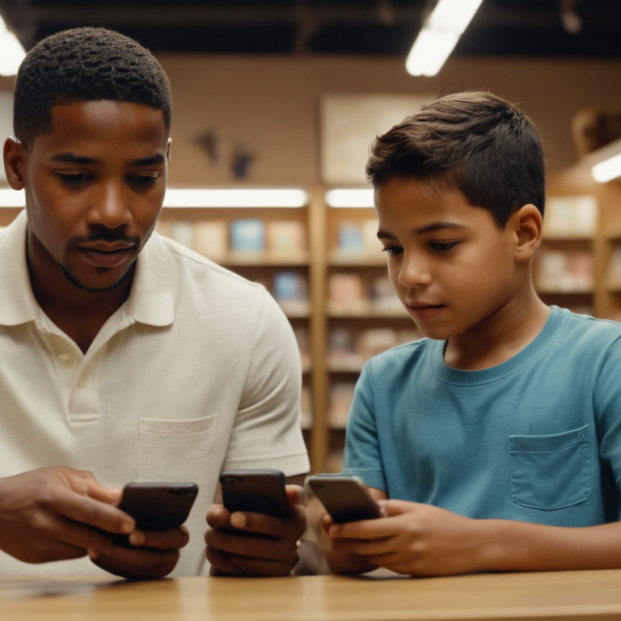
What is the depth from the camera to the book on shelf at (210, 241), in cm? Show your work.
Edge pixels: (215, 220), (215, 261)
True size across the view ≈ 29.4 cm
Size in the image = 261 - 220 = 41 px
Focal length ≈ 800 px
Distance = focal length · true size / size in the image = 800 · 29.4 / 41 = 573.7 cm
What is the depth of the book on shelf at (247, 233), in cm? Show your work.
Edge pixels: (230, 234), (264, 234)
True size across the view ≈ 25.2 cm
Size in the image = 264 - 230 = 34 px
Distance = focal length · true size / size in the image = 800 · 25.2 / 34 = 592.9 cm
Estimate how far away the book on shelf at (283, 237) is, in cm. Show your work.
Edge pixels: (267, 239), (305, 239)
True size across the view ≈ 27.6 cm
Size in the image = 305 - 267 = 38 px
Distance = focal length · true size / size in the image = 800 · 27.6 / 38 = 581.1 cm
